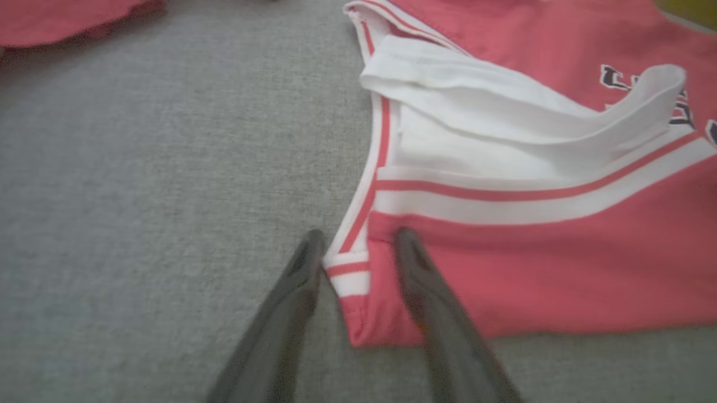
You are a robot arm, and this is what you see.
camera range to the surface at (471, 48): 15 centimeters
the surface at (372, 23) depth (from camera): 15 centimeters
estimated depth of the surface at (433, 40): 14 centimeters
the surface at (58, 132) camera distance: 9 centimeters
the surface at (464, 15) observed depth: 16 centimeters
the surface at (495, 60) camera depth: 15 centimeters
the surface at (252, 144) camera range: 10 centimeters
Euclidean distance the surface at (433, 40) to the surface at (464, 15): 4 centimeters
